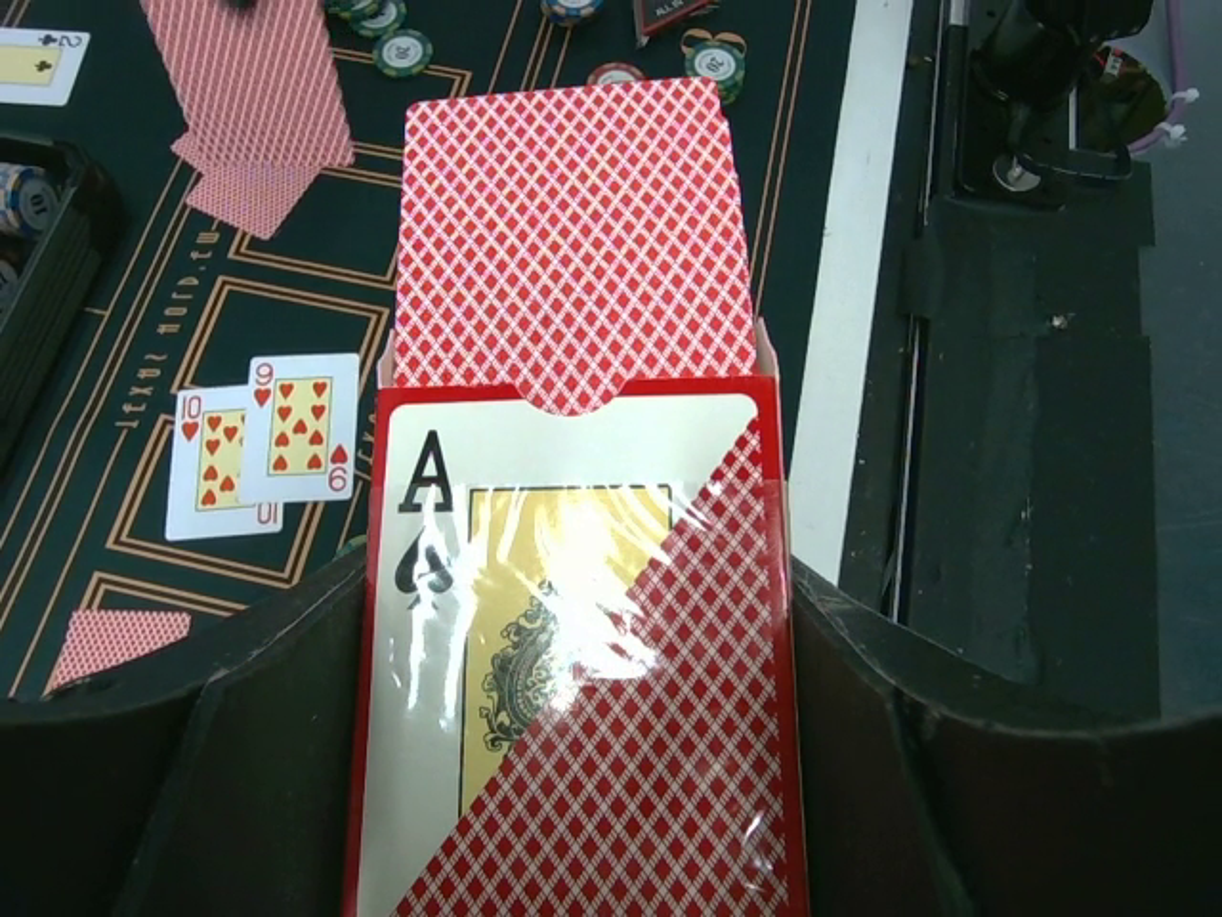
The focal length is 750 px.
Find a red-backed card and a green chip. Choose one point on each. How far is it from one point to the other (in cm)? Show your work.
Red-backed card: at (575, 239), depth ≈ 13.7 cm
Green chip: at (401, 52), depth ≈ 49.9 cm
Gap in the image plane ≈ 27.1 cm
Depth gap = 49.9 - 13.7 = 36.2 cm
Total distance = sqrt(gap in the image plane^2 + depth gap^2) = sqrt(27.1^2 + 36.2^2) = 45.2 cm
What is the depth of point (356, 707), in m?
0.068
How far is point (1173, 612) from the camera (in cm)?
39.7
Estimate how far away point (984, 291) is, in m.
0.455
